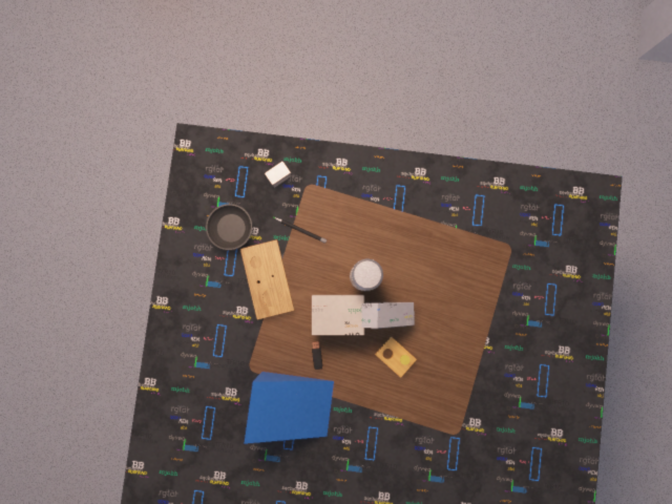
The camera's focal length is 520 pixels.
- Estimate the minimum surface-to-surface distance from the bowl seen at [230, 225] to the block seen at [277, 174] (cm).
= 7.1
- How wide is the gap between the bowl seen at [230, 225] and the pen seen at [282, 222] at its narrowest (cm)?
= 4.4
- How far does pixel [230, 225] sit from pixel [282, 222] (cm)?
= 10.2
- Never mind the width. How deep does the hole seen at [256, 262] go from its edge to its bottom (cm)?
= 0.4
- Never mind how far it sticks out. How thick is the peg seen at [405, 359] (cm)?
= 1.8
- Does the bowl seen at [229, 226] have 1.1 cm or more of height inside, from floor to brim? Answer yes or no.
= yes
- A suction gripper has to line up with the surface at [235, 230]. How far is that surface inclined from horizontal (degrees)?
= 0
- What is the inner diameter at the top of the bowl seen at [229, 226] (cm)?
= 8.3
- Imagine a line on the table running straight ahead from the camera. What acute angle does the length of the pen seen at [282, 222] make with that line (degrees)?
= 64
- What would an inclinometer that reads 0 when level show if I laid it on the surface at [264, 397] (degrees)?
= 39
